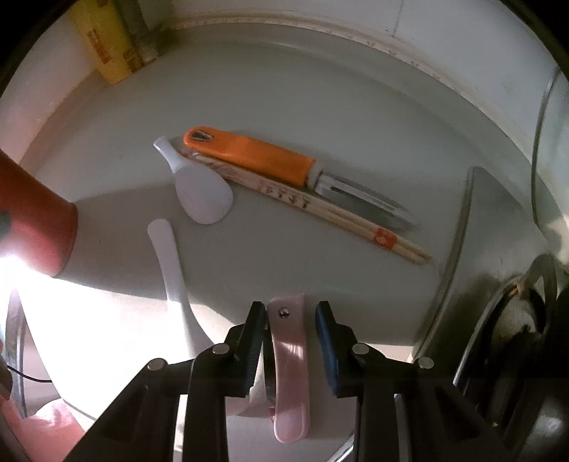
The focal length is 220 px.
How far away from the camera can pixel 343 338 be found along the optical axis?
87 millimetres

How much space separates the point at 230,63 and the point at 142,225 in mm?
245

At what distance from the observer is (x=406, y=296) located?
13.3cm

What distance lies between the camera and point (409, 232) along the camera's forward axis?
14.5 centimetres

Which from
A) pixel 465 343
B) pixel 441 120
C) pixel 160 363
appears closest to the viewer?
pixel 160 363

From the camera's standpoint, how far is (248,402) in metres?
0.115

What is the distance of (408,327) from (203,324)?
0.452 ft

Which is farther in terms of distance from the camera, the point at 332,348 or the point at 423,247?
the point at 423,247

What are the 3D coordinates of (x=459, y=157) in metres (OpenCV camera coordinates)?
(0.183, -0.098, 0.166)

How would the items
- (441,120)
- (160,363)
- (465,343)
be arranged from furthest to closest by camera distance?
(441,120), (465,343), (160,363)

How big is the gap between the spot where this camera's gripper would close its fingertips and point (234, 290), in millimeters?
37

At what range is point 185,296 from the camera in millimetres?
134

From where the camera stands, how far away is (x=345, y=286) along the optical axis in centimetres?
13.6

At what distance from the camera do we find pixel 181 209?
153mm

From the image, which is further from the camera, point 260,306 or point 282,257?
point 282,257

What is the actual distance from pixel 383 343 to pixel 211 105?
0.264m

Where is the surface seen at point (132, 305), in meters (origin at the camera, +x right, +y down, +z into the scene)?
(-0.117, 0.043, 0.133)

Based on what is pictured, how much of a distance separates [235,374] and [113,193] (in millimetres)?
203

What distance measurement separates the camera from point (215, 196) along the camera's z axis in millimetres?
149

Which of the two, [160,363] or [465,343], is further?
[465,343]

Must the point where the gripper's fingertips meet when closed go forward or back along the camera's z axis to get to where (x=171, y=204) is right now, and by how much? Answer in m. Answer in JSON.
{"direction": "forward", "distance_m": 0.025}

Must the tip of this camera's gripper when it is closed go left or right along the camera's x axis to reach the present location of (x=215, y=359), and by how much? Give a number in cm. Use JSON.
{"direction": "left", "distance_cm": 2.8}

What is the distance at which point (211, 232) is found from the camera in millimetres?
147

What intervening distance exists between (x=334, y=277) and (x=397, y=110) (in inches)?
7.68

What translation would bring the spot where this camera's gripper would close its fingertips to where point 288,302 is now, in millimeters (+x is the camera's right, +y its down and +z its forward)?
(-1, -4, 2)

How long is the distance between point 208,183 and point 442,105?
0.886 ft

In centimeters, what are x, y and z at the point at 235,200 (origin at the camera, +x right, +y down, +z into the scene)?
(-3.8, -3.5, 15.3)
